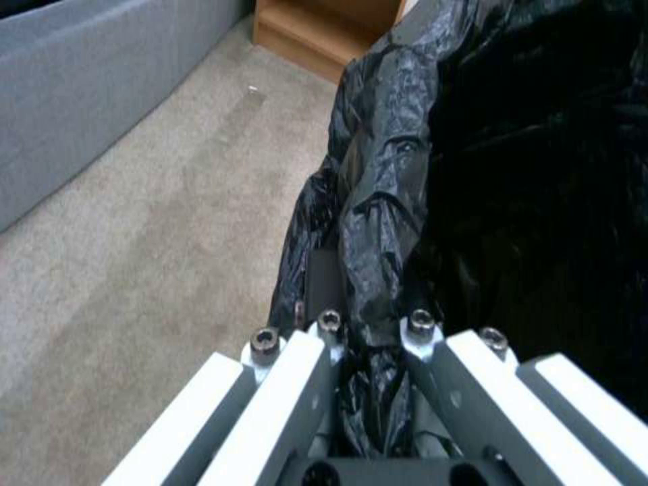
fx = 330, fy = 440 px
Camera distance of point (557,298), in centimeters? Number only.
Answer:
22
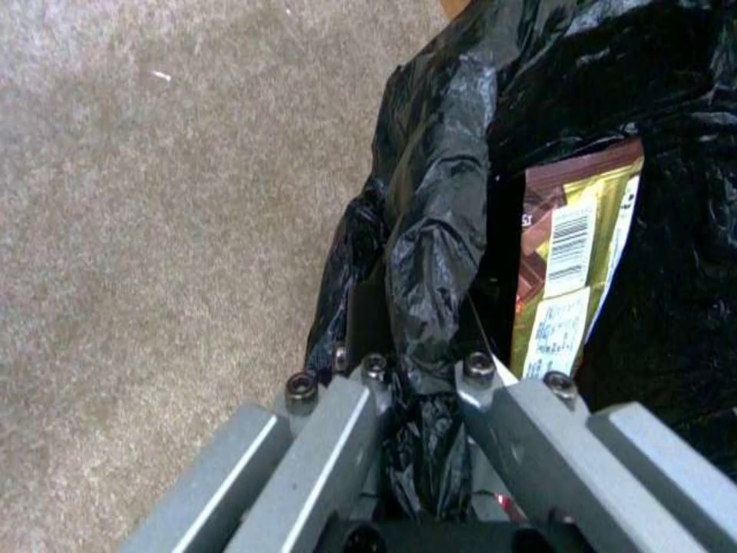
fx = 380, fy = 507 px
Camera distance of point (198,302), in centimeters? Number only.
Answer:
29
